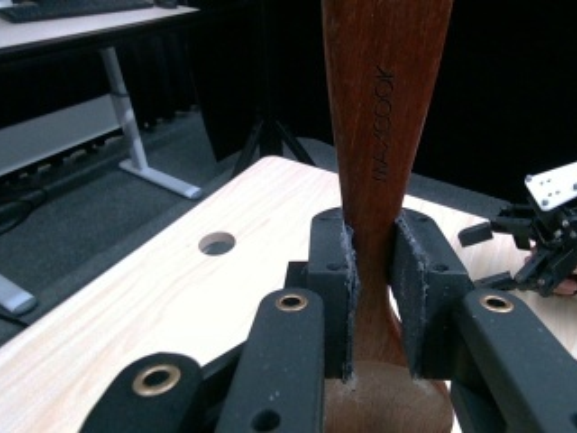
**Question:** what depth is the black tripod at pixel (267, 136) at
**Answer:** 148.6 cm

